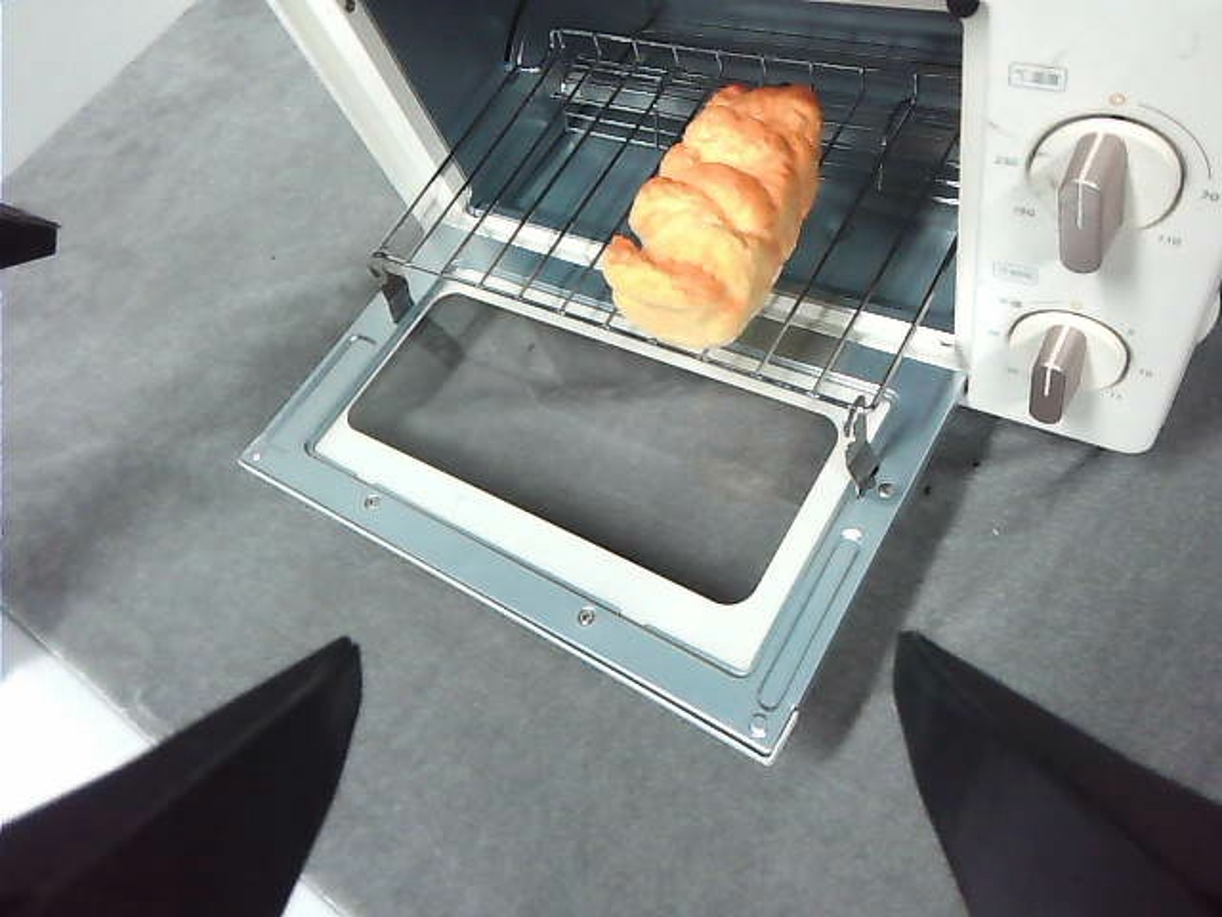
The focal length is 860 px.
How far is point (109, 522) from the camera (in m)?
0.49
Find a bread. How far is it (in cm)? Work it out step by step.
Position in the image: (722, 209)
Edge pixels: (653, 332), (791, 86)
Size in the image = √((791 - 653)² + (332 - 86)²) = 282 px
Actual size ≈ 10.6 cm
Depth = focal length · actual size / size in the image = 860 · 10.6 / 282 = 32.3 cm
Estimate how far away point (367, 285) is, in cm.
53.0
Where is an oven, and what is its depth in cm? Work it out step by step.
Position in the image: (669, 507)
Edge pixels: (306, 381), (1179, 381)
Size in the image = 1179 - 306 = 873 px
Actual size ≈ 37.5 cm
Depth = focal length · actual size / size in the image = 860 · 37.5 / 873 = 36.9 cm
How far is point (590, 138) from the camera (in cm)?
48.5
